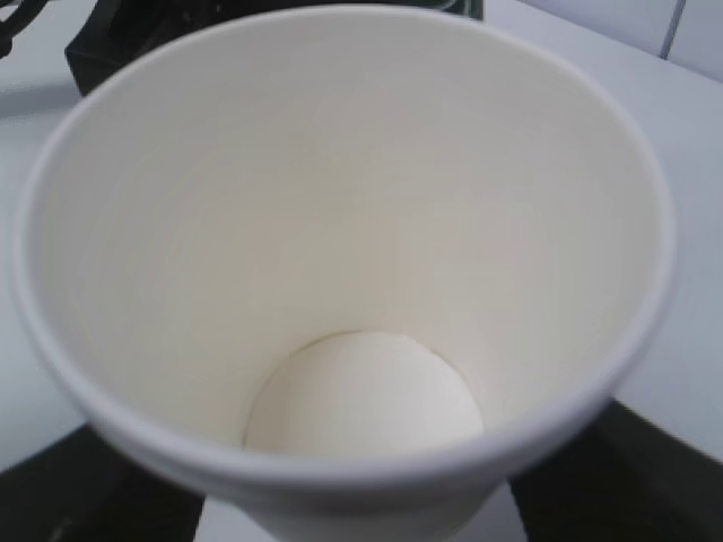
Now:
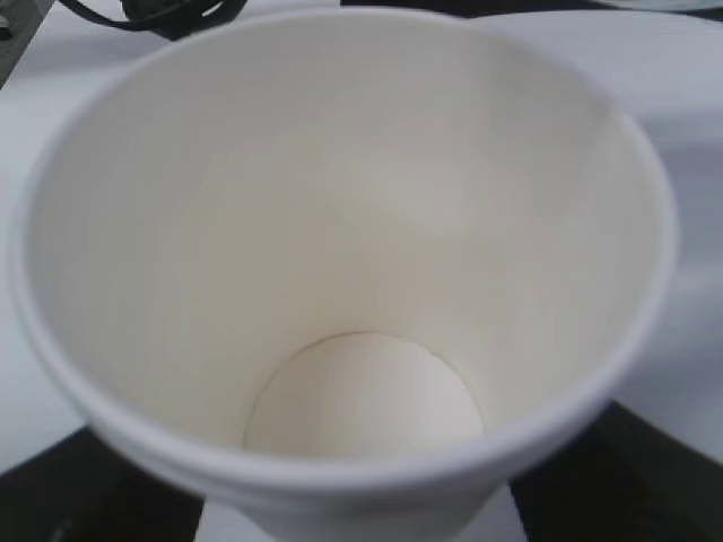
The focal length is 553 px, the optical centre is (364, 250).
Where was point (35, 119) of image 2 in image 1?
out of view
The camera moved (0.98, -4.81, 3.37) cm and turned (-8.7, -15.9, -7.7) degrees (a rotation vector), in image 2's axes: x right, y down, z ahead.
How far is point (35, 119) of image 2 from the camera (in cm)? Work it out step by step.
In image 1: out of view, so can't triangulate
Depth by eye: about 35.0 cm
